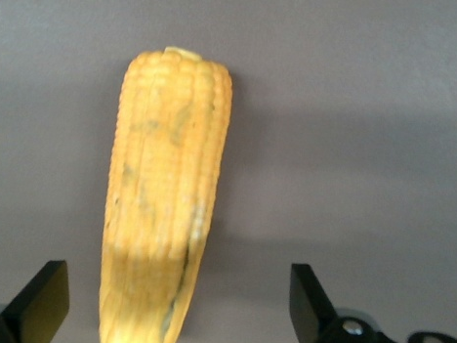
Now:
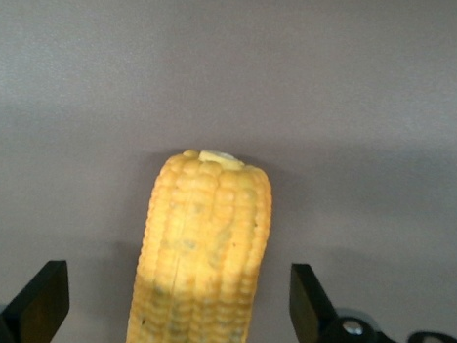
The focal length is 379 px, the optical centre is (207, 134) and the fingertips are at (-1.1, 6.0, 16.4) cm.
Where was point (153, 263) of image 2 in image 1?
[123, 147]
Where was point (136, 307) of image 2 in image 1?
[111, 191]
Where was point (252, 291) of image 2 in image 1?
[213, 172]
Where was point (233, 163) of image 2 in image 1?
[193, 55]
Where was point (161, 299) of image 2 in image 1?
[130, 177]
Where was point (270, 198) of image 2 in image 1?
[228, 87]
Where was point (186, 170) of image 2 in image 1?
[149, 60]
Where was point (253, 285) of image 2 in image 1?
[214, 166]
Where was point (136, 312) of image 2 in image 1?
[111, 195]
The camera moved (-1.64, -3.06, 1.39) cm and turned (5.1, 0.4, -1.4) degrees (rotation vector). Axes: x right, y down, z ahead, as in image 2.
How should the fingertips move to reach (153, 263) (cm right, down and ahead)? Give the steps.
Match in image 1: (123, 147)
Lens distortion: small
Corrected for the turn = (123, 147) rotated by (-5.1, -0.4, 1.4) degrees = (119, 179)
Shift in y = 179 - 263 = -84 px
Pixels from centre = 179 - 134 = 45 px
Depth = (focal length * move down - pixels from centre * move ahead) / shift = (379 * (-3.06) - 45 * 1.39) / (-84) = (-1159.74 - 62.55) / (-84) = -1222.29 / (-84) = 14.6 cm
Right of the camera = (x - centre x) * depth / focal length = (153 - 207) * 14.6 / 379 = -2.1 cm
Down from the camera = (y - centre y) * depth / focal length = (263 - 134) * 14.6 / 379 = 5.0 cm
From the fingertips = (right, down, depth) - fingertips = (-2.1, 5.0, 14.6) - (-1.1, 6.0, 16.4) = (-1.0, -1.0, -1.8) cm
Between the fingers? maybe
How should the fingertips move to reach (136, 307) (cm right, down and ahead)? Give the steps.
Match in image 1: (111, 191)
Lens distortion: small
Corrected for the turn = (111, 191) rotated by (-5.1, -0.4, 1.4) degrees = (105, 224)
Shift in y = 224 - 307 = -83 px
Pixels from centre = 224 - 134 = 90 px
Depth = (focal length * move down - pixels from centre * move ahead) / shift = (379 * (-3.06) - 90 * 1.39) / (-83) = (-1159.74 - 125.1) / (-83) = -1284.84 / (-83) = 15.5 cm
Right of the camera = (x - centre x) * depth / focal length = (136 - 207) * 15.5 / 379 = -2.9 cm
Down from the camera = (y - centre y) * depth / focal length = (307 - 134) * 15.5 / 379 = 7.1 cm
From the fingertips = (right, down, depth) - fingertips = (-2.9, 7.1, 15.5) - (-1.1, 6.0, 16.4) = (-1.8, 1.1, -0.9) cm
Between the fingers? yes
